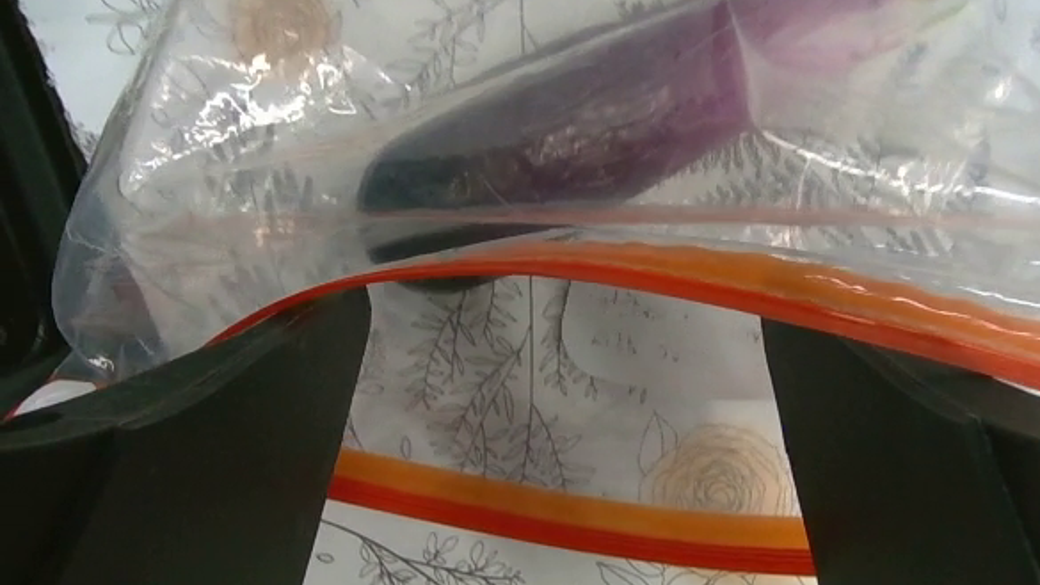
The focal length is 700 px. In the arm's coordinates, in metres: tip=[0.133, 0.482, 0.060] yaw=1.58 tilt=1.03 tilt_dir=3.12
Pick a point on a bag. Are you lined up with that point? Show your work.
Bag: at (504, 36)
Going straight down, the gripper lands at: (558, 299)
Error right in the image ≈ -0.015 m
Error up in the image ≈ 0.072 m
Image right, in the arm's axes = (cos(yaw), sin(yaw)) = (cos(1.58), sin(1.58)) = (-0.009, 1.000)
Image up, in the arm's axes = (-sin(yaw), cos(yaw)) = (-1.000, -0.009)
Move = error right · image right + error up · image up = -0.015 · (-0.009, 1.000) + 0.072 · (-1.000, -0.009) = (-0.072, -0.016) m
New position = tip + move = (0.133, 0.482) + (-0.072, -0.016) = (0.061, 0.466) m
Distance to move = √((-0.072)² + (-0.016)²) = 0.074 m
Lined up (within 0.02 m)? 0.074 ≥ 0.02, so no
